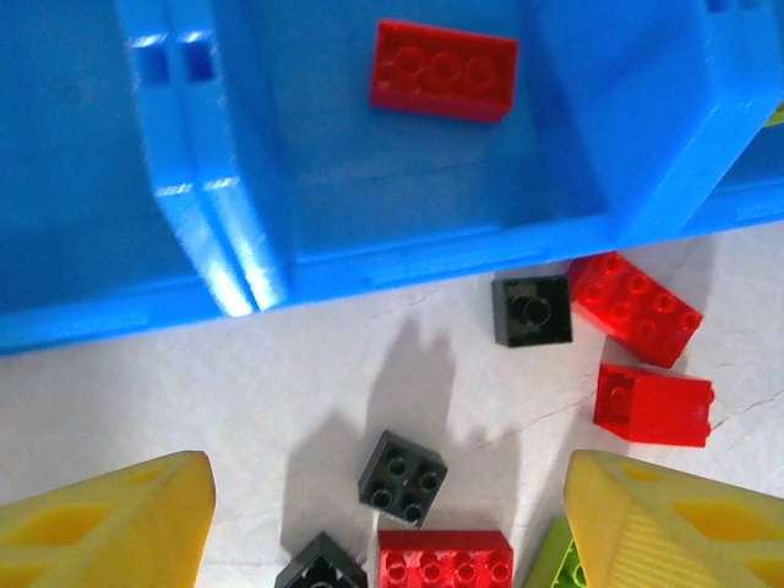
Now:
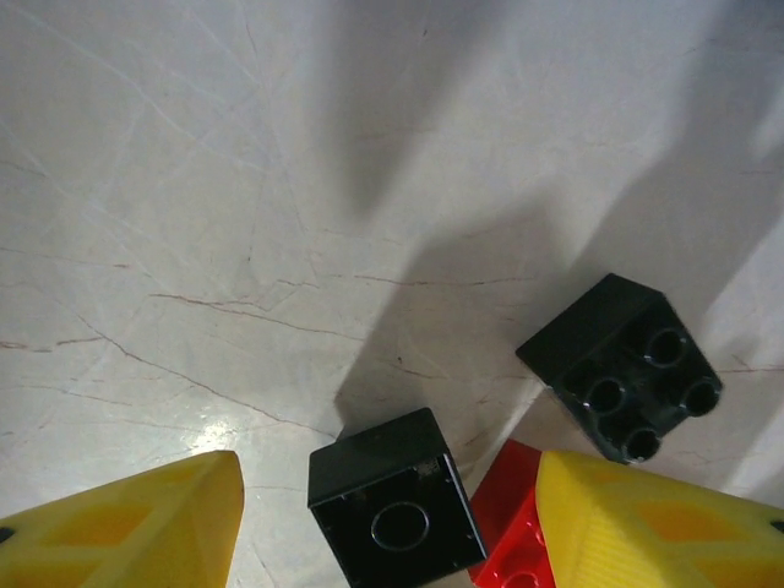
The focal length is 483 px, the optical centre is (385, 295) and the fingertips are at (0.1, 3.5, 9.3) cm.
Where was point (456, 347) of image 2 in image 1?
[327, 494]
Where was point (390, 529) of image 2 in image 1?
out of view
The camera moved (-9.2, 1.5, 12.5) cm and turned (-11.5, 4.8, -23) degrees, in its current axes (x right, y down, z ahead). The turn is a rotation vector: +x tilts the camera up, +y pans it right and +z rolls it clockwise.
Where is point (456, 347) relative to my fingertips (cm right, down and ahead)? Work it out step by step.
Match in image 1: (327, 494)
Lens distortion: small
With the camera's turn undone = (327, 494) rotated by (11.5, -4.8, 23) degrees = (238, 349)
Shift in x = 238 - 456 = -218 px
Pixels from centre = 238 - 385 = -147 px
Depth = (focal length * move right - pixels from centre * move ahead) / shift = (483 * (-9.2) - (-147) * 12.5) / (-218) = (-4443.6 - (-1837.5)) / (-218) = -2606.1 / (-218) = 12.0 cm
Right of the camera = (x - centre x) * depth / focal length = (456 - 385) * 12.0 / 483 = 1.8 cm
Down from the camera = (y - centre y) * depth / focal length = (347 - 295) * 12.0 / 483 = 1.3 cm
Offset = (right, down, depth) - fingertips = (1.8, 1.3, 12.0) - (0.1, 3.5, 9.3) = (1.7, -2.2, 2.7) cm
Between the fingers? no
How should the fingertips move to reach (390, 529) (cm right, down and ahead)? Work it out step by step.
Match in image 1: out of view, so can't triangulate
Depth: about 10.5 cm
Right of the camera = (x - centre x) * depth / focal length = (390 - 385) * 10.5 / 483 = 0.1 cm
Down from the camera = (y - centre y) * depth / focal length = (529 - 295) * 10.5 / 483 = 5.1 cm
Offset = (right, down, depth) - fingertips = (0.1, 5.1, 10.5) - (0.1, 3.5, 9.3) = (0.0, 1.6, 1.2) cm
Between the fingers? no
